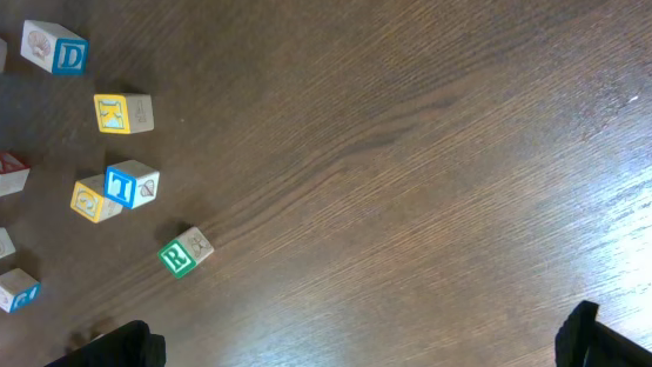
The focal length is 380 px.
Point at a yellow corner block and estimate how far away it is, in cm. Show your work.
Position in the image: (111, 102)
Edge pixels: (109, 95), (115, 133)
Size in pixels = √((115 − 109)² + (133 − 95)²) = 38 px
True size ≈ 3.1 cm
Depth = focal length × true size / size in pixels = 380 × 3.1 / 38 = 31.0 cm
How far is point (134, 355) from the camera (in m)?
0.08
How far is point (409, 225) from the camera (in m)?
0.31
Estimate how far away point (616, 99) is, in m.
0.25
